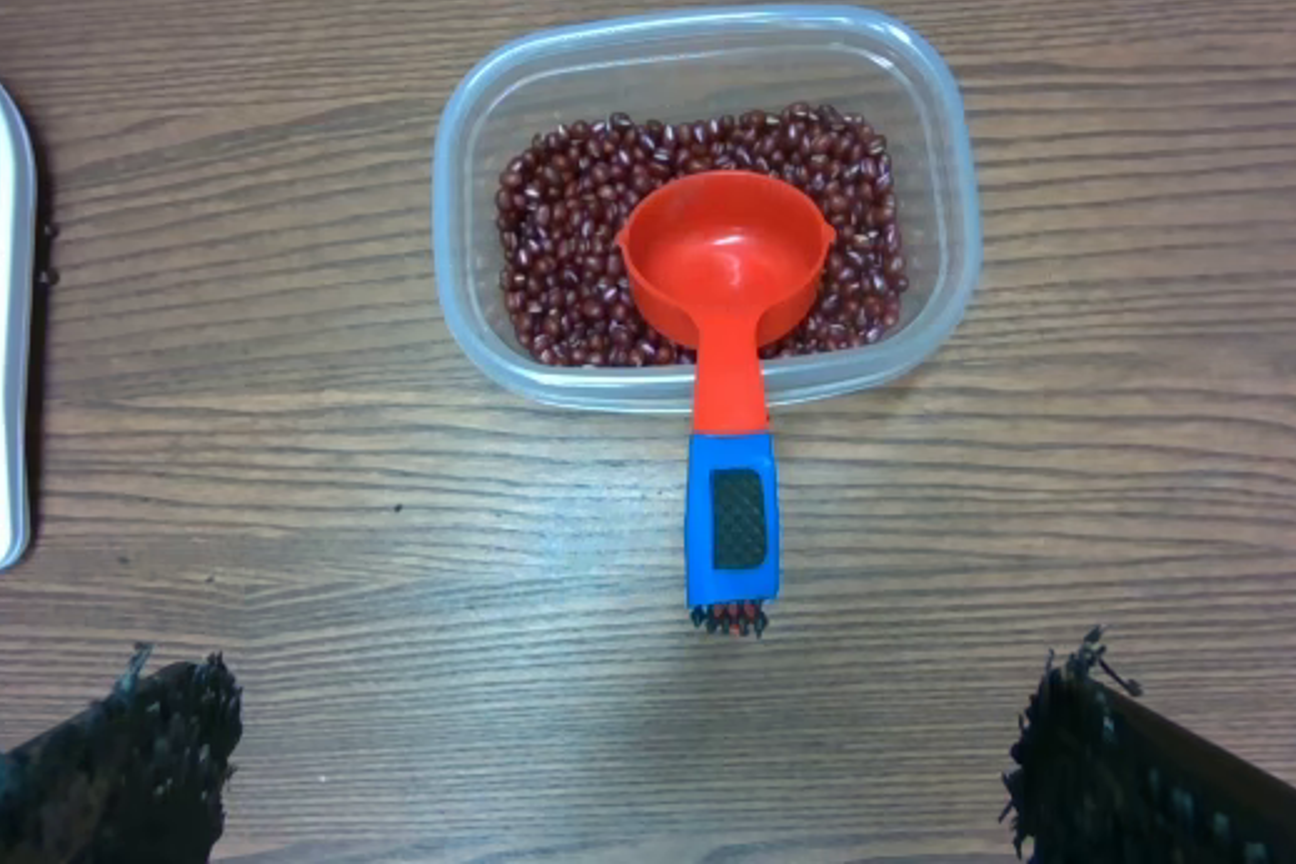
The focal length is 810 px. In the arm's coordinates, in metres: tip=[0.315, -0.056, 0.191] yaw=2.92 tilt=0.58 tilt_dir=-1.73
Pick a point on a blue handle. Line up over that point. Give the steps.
Blue handle: at (730, 523)
Going straight down, the gripper lands at: (662, 590)
Gap right in the image ≈ 0.018 m
Gap up in the image ≈ 0.023 m
Image right, in the arm's axes = (cos(yaw), sin(yaw)) = (cos(2.92), sin(2.92)) = (-0.976, 0.220)
Image up, in the arm's axes = (-sin(yaw), cos(yaw)) = (-0.220, -0.976)
Move = gap right × image right + gap up × image up = 0.018 × (-0.976, 0.220) + 0.023 × (-0.220, -0.976) = (-0.023, -0.018) m
New position = tip + move = (0.315, -0.056) + (-0.023, -0.018) = (0.292, -0.074) m
Length of the move = √((-0.023)² + (-0.018)²) = 0.029 m
Lined up already (within 0.02 m)? 0.029 ≥ 0.02, so no
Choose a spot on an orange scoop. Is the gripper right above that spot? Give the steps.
Orange scoop: at (725, 238)
Going straight down, the gripper lands at: (662, 590)
Gap right in the image ≈ 0.022 m
Gap up in the image ≈ 0.122 m
Image right, in the arm's axes = (cos(yaw), sin(yaw)) = (cos(2.92), sin(2.92)) = (-0.976, 0.220)
Image up, in the arm's axes = (-sin(yaw), cos(yaw)) = (-0.220, -0.976)
Move = gap right × image right + gap up × image up = 0.022 × (-0.976, 0.220) + 0.122 × (-0.220, -0.976) = (-0.048, -0.114) m
New position = tip + move = (0.315, -0.056) + (-0.048, -0.114) = (0.267, -0.170) m
Length of the move = √((-0.048)² + (-0.114)²) = 0.124 m
Lined up (within 0.02 m)? 0.124 ≥ 0.02, so no
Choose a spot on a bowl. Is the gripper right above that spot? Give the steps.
Bowl: at (697, 63)
Going straight down, the gripper lands at: (662, 590)
Gap right in the image ≈ 0.011 m
Gap up in the image ≈ 0.166 m
Image right, in the arm's axes = (cos(yaw), sin(yaw)) = (cos(2.92), sin(2.92)) = (-0.976, 0.220)
Image up, in the arm's axes = (-sin(yaw), cos(yaw)) = (-0.220, -0.976)
Move = gap right × image right + gap up × image up = 0.011 × (-0.976, 0.220) + 0.166 × (-0.220, -0.976) = (-0.047, -0.160) m
New position = tip + move = (0.315, -0.056) + (-0.047, -0.160) = (0.268, -0.216) m
Length of the move = √((-0.047)² + (-0.160)²) = 0.167 m
Lined up (within 0.02 m)? 0.167 ≥ 0.02, so no
